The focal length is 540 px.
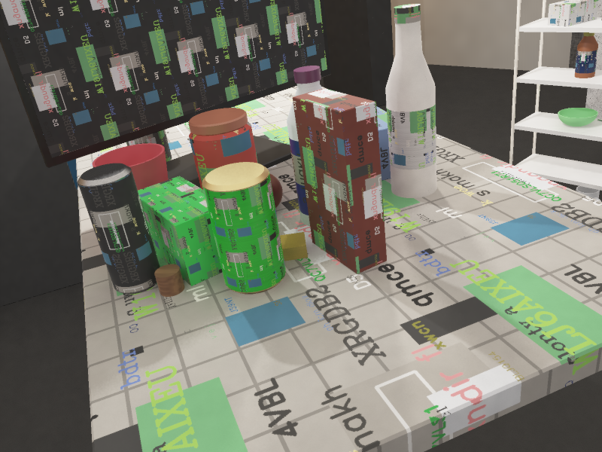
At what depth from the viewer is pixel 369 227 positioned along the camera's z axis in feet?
1.79

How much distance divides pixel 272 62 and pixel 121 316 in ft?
1.76

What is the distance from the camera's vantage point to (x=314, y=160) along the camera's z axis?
0.56 metres

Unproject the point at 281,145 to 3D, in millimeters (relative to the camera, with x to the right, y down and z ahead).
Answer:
(-33, -140, 932)

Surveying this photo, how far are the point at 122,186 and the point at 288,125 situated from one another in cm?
20.2

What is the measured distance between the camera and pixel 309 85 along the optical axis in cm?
60.2

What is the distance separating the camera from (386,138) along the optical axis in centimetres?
74.0

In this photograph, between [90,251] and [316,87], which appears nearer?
[316,87]

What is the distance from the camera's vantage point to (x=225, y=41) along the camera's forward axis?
33.29 inches

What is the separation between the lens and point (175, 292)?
0.57m

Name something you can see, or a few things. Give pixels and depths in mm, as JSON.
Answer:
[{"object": "box", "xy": [181, 228], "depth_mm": 553}, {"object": "monitor", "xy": [153, 66], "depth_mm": 781}, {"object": "bottle", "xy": [411, 111], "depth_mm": 650}, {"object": "cylinder", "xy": [169, 280], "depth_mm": 561}]

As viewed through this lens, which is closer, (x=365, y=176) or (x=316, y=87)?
(x=365, y=176)

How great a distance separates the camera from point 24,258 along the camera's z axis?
1.85m

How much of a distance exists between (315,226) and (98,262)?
0.27 m

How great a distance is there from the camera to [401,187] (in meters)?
0.70

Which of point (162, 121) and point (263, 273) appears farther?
point (162, 121)

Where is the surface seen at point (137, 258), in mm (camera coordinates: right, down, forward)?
(-171, 33, 564)

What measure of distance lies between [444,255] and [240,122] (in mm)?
317
